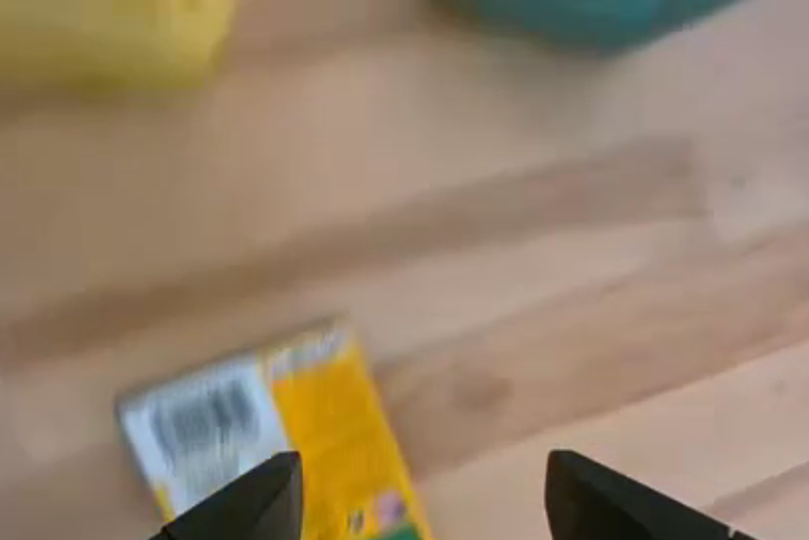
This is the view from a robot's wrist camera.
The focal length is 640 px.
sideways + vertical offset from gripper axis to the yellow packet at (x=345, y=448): Left by 0.7 in, down by 1.4 in
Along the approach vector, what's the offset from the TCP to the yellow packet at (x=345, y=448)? 3.0 in
